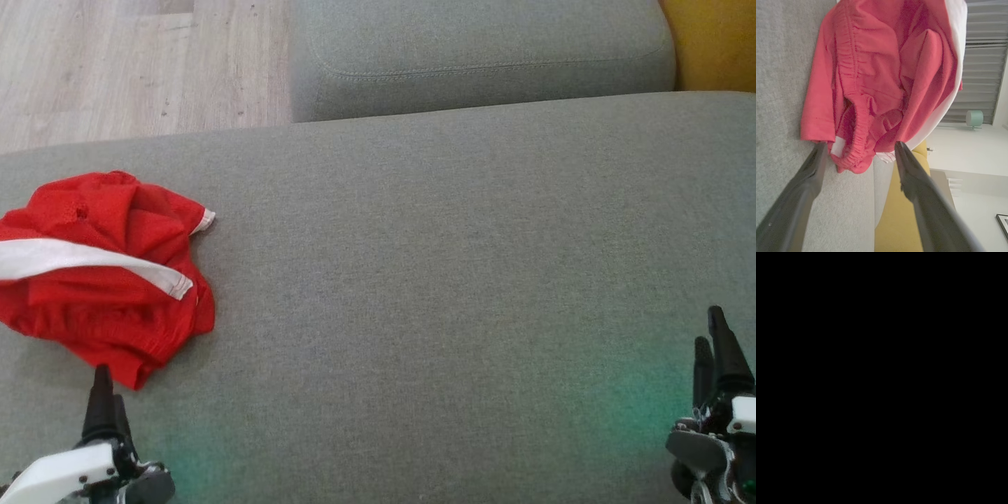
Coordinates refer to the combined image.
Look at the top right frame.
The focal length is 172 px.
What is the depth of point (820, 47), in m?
0.14
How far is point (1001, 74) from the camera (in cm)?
295.2
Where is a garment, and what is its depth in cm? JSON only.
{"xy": [881, 70], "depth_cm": 14.3}
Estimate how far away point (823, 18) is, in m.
0.14
